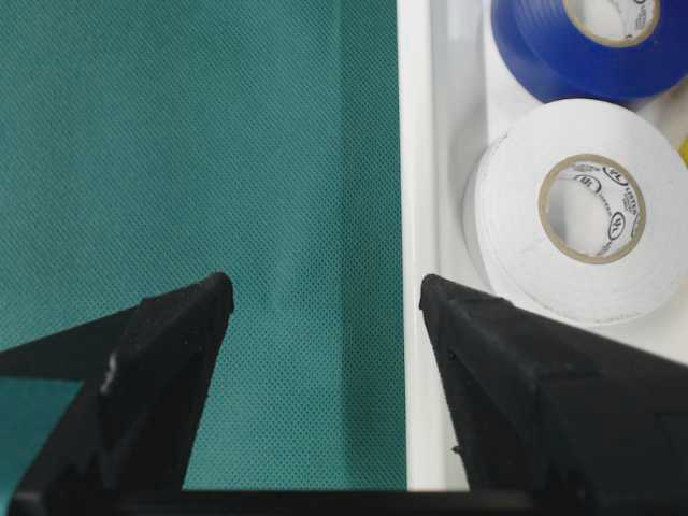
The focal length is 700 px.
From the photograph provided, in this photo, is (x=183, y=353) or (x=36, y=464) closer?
(x=36, y=464)

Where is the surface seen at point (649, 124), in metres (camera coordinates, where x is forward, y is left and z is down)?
(0.235, -0.105, -0.049)

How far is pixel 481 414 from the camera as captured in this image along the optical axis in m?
0.126

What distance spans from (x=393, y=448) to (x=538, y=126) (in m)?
0.115

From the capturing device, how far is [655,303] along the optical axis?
22.5 centimetres

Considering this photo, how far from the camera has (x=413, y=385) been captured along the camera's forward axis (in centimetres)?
19.4

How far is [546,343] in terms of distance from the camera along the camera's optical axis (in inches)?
4.06

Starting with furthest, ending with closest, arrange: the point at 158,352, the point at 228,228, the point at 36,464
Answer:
1. the point at 228,228
2. the point at 158,352
3. the point at 36,464

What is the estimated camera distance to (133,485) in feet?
0.372

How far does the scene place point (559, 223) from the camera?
0.804 ft

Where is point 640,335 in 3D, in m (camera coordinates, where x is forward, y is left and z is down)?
(0.245, -0.105, 0.024)

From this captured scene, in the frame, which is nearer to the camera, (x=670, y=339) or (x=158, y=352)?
(x=158, y=352)

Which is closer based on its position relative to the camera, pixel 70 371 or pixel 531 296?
pixel 70 371

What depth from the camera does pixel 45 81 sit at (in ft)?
0.759

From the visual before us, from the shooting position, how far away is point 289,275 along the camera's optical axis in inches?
9.10

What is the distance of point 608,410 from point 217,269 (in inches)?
6.45

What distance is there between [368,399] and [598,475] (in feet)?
0.497

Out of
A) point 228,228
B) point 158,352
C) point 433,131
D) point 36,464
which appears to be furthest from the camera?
point 228,228

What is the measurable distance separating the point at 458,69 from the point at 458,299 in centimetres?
14.4

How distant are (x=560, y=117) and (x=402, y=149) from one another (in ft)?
0.210

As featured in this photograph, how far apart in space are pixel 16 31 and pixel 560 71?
183 millimetres

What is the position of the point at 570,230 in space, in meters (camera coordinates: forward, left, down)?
(0.245, -0.081, -0.013)

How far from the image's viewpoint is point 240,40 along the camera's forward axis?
0.799 feet
